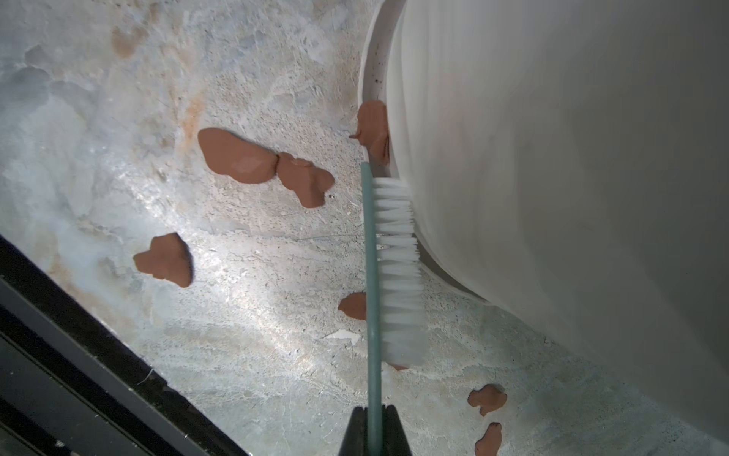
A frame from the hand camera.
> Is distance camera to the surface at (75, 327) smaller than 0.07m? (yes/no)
No.
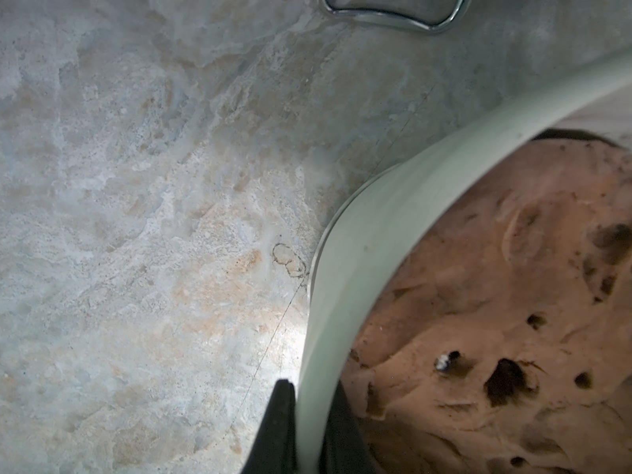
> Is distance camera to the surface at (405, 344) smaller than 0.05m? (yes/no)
No.
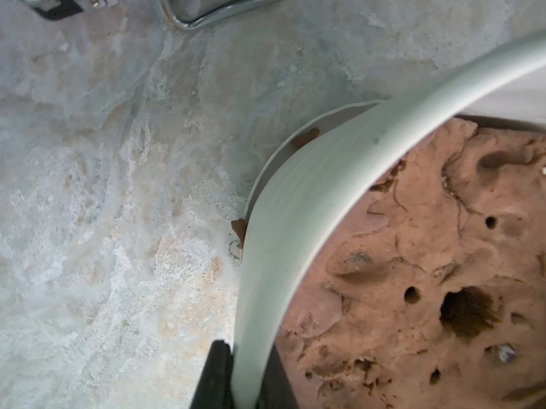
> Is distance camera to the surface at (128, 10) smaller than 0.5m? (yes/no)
Yes.
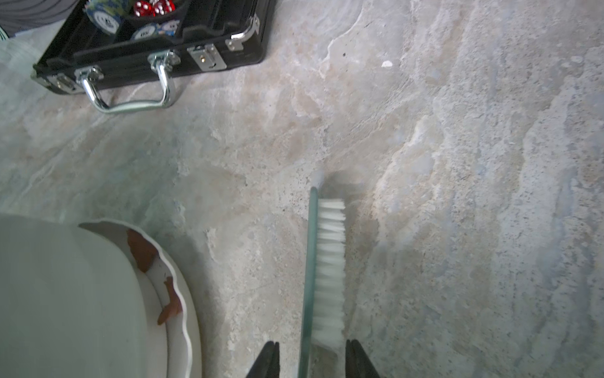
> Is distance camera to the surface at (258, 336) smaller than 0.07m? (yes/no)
No.
